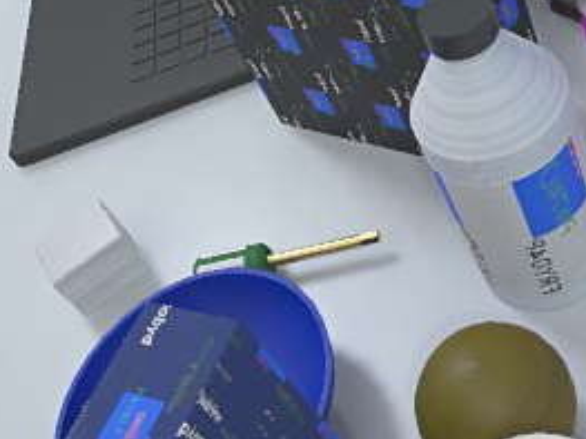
<question>How much farther into the scene does the screwdriver @ (272, 259) lie than the bottle @ (509, 154)? Tell me briefly.</question>
<answer>Along the optical axis, the screwdriver @ (272, 259) is offset behind the bottle @ (509, 154) by 0.16 m.</answer>
<question>whats closer to the camera pixel (442, 426) or pixel (148, 223)
Tell me briefly.</question>
<answer>In the comparison between pixel (442, 426) and pixel (148, 223), the closer to the camera is pixel (442, 426).</answer>
<question>Give the depth of pixel (284, 34) relative to the camera. Tell me briefly.</question>
<answer>Seen from the camera, pixel (284, 34) lies at a depth of 0.54 m.</answer>
<question>Estimate how far from the lens pixel (103, 159) is. Tell me briefly.</question>
<answer>The depth of pixel (103, 159) is 0.68 m.</answer>
<question>Tell me how much more distant pixel (250, 301) is than pixel (437, 112). Tell me briefly.</question>
<answer>With pixel (437, 112) set to zero depth, pixel (250, 301) sits at 0.13 m.</answer>
<question>Could you estimate how far pixel (571, 112) is from the camera? Tell me briefly.</question>
<answer>Relative to the camera, pixel (571, 112) sits at a depth of 0.41 m.</answer>
<question>Let me check the distance from the screwdriver @ (272, 259) to the bottle @ (509, 154). Tell me briefly.</question>
<answer>The distance of the screwdriver @ (272, 259) from the bottle @ (509, 154) is about 0.19 m.</answer>
